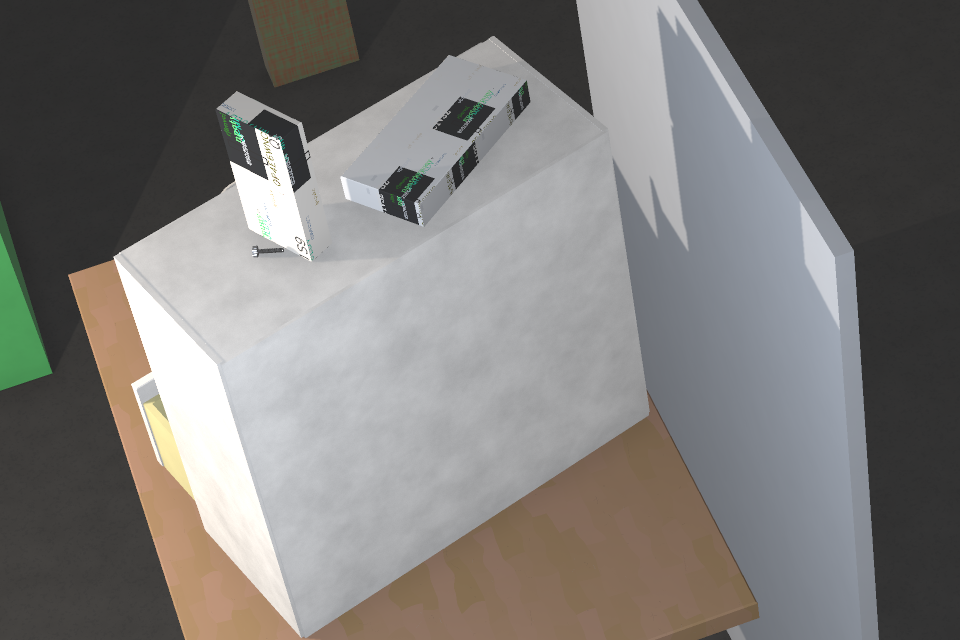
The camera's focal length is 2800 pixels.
Can you tell if the box near [274, 175] is more than 1 m away from the camera?
A. Yes
B. No
A.
Can you tell if the surface at [377, 114] is more than 7 m away from the camera?
A. Yes
B. No
B.
Can you tell if the surface at [419, 252] is more than 1 m away from the camera?
A. Yes
B. No
A.
